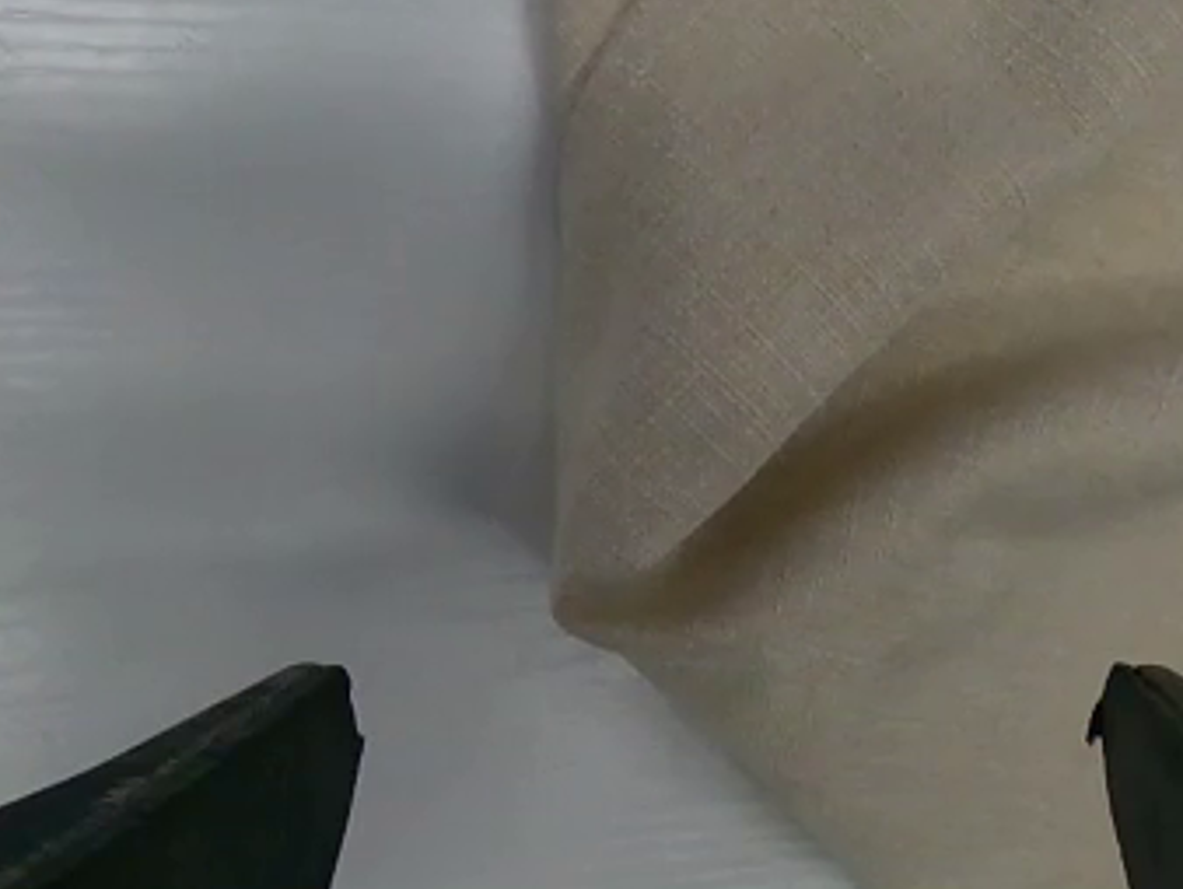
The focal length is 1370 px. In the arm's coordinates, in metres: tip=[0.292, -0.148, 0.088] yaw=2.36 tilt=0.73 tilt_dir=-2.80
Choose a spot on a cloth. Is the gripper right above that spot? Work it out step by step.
Cloth: at (1170, 138)
Spot straight below the gripper: (594, 560)
Offset right in the picture ≈ 0.106 m
Offset up in the picture ≈ 0.062 m
Picture right, in the arm's axes = (cos(yaw), sin(yaw)) = (cos(2.36), sin(2.36)) = (-0.710, 0.704)
Picture up, in the arm's axes = (-sin(yaw), cos(yaw)) = (-0.704, -0.710)
Move = offset right × picture right + offset up × picture up = 0.106 × (-0.710, 0.704) + 0.062 × (-0.704, -0.710) = (-0.119, 0.031) m
New position = tip + move = (0.292, -0.148) + (-0.119, 0.031) = (0.173, -0.117) m
Length of the move = √((-0.119)² + 0.031²) = 0.123 m
Lined up (within 0.02 m)? 0.123 ≥ 0.02, so no
